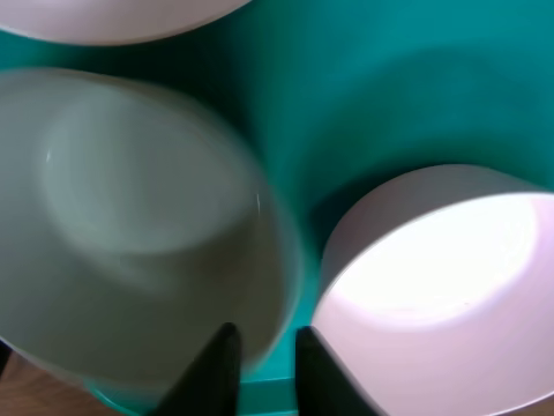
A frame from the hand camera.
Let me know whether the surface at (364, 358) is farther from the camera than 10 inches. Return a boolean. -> False
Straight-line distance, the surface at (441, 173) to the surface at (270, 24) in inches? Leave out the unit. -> 3.2
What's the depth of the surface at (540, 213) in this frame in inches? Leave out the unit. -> 6.2
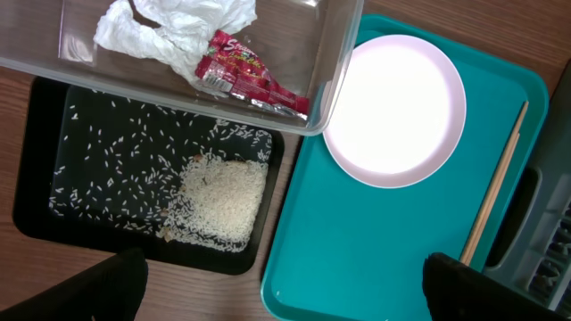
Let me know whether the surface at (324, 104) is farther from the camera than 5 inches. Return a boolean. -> True
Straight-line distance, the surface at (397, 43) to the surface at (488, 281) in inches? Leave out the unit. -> 13.0
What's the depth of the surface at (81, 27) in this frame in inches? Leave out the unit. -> 12.4
